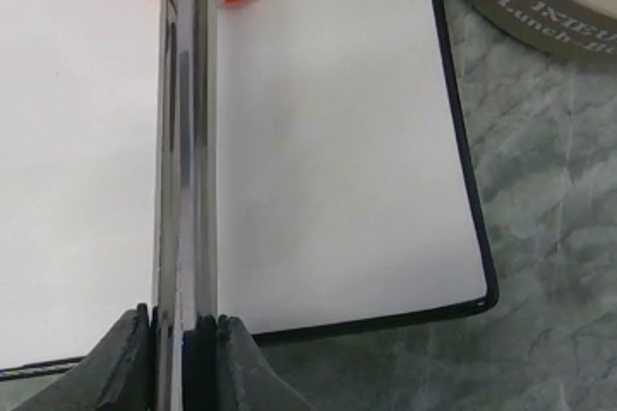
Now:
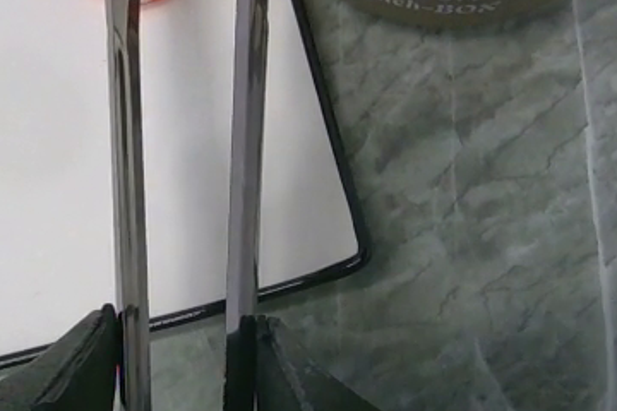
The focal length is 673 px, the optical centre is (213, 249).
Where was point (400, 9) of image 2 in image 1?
[544, 37]
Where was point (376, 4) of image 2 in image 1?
[518, 26]
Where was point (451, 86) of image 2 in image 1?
[570, 122]
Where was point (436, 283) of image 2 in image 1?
[530, 322]
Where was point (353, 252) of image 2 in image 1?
[480, 293]
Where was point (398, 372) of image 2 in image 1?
[482, 407]
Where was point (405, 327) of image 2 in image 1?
[494, 363]
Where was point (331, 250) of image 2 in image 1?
[456, 288]
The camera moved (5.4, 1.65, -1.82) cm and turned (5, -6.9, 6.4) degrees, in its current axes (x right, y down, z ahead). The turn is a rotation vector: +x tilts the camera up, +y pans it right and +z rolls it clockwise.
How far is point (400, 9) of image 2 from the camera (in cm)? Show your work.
Match in image 1: (544, 37)
Lens distortion: small
With the camera's turn undone = (544, 37) rotated by (-5, 6.9, -6.4) degrees = (616, 47)
Disparity in x = 616 - 400 = 216 px
Pixels from centre = 616 - 213 = 403 px
Depth = (focal length · move right - pixels from centre · move ahead) / disparity = (673 · 5.4 - 403 · (-1.82)) / 216 = (3634.2 - (-733.46)) / 216 = 4367.66 / 216 = 20.2 cm
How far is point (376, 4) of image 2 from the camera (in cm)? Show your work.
Match in image 1: (518, 26)
Lens distortion: small
With the camera's turn undone = (518, 26) rotated by (-5, 6.9, -6.4) degrees = (586, 40)
Disparity in x = 586 - 376 = 210 px
Pixels from centre = 586 - 213 = 373 px
Depth = (focal length · move right - pixels from centre · move ahead) / disparity = (673 · 5.4 - 373 · (-1.82)) / 210 = (3634.2 - (-678.86)) / 210 = 4313.06 / 210 = 20.5 cm
